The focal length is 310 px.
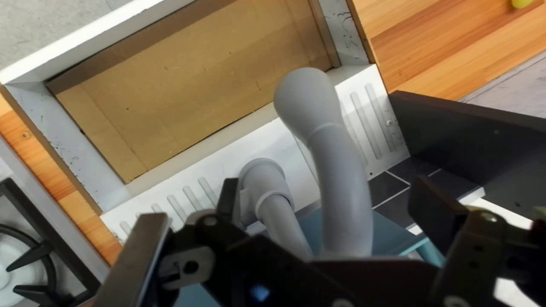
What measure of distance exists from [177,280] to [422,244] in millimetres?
146

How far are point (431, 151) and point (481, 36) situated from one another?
0.454 feet

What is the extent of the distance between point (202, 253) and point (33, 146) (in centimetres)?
26.4

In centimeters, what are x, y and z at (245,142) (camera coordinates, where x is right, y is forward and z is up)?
(-2.9, 32.9, 1.2)

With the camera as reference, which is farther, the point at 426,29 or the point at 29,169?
the point at 426,29

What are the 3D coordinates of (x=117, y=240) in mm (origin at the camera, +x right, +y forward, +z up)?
(-159, 321, -89)

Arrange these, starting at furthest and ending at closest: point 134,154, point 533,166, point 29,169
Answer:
point 134,154 > point 29,169 > point 533,166

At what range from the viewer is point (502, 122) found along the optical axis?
0.212m

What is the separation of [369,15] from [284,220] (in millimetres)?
224

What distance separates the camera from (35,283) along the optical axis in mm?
288

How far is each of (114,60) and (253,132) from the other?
0.186 metres

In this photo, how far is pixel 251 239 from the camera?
95mm

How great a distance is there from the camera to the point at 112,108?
14.79 inches

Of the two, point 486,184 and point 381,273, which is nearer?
point 381,273

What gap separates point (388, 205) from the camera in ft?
1.015

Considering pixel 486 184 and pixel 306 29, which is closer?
pixel 486 184

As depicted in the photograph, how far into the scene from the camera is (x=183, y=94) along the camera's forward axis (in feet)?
1.281

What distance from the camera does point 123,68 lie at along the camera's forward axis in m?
0.366

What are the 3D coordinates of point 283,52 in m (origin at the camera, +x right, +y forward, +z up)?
(0.014, 0.407, 0.132)

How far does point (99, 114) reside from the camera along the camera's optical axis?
0.374 metres

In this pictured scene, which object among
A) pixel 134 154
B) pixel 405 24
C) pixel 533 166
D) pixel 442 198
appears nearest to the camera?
pixel 442 198

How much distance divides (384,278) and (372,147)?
0.286 m

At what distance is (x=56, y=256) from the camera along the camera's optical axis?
0.288m
